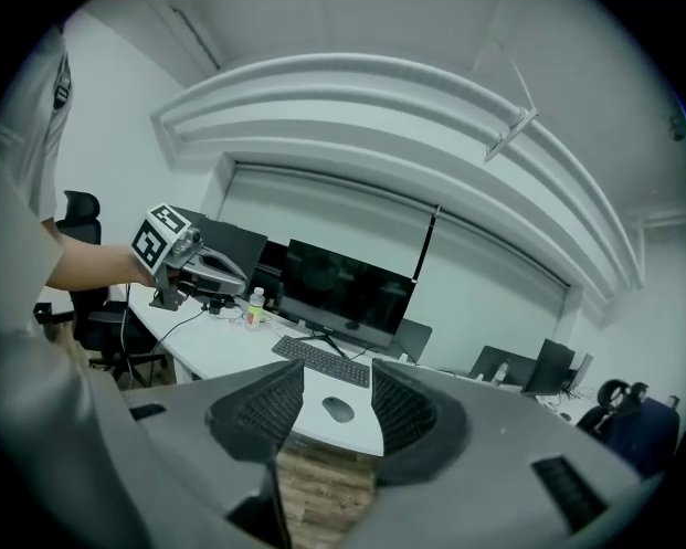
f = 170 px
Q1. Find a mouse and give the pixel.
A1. x=339, y=410

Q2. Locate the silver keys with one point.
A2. Not in this picture

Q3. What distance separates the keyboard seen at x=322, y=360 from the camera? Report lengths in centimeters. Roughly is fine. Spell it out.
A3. Sixty-five centimetres

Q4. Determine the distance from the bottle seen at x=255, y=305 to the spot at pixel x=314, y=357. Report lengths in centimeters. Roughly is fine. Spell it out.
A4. Thirty-four centimetres

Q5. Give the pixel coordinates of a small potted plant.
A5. No small potted plant in this image

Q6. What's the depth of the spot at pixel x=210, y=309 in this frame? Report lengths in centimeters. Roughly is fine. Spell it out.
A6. Sixty-one centimetres

